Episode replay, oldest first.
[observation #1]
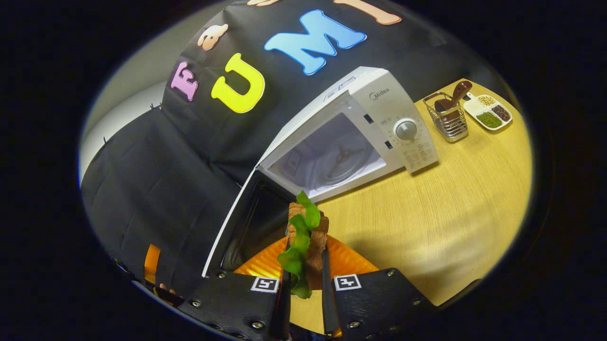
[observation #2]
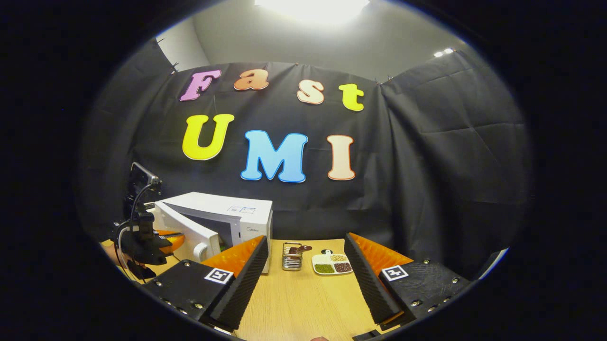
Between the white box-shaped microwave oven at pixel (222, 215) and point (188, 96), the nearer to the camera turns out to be the white box-shaped microwave oven at pixel (222, 215).
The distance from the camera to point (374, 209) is 819 mm.
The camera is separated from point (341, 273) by 400 mm.
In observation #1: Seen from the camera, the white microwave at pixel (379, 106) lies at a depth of 196 mm.
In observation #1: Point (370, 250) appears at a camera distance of 235 mm.
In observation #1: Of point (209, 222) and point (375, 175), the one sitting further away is point (209, 222).
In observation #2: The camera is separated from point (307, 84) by 853 mm.
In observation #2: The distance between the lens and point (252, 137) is 761 mm.
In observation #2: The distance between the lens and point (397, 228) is 727 mm.
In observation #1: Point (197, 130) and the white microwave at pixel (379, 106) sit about 968 mm from each other.
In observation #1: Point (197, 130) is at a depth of 741 mm.
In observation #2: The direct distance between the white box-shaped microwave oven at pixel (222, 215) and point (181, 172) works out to 562 mm.
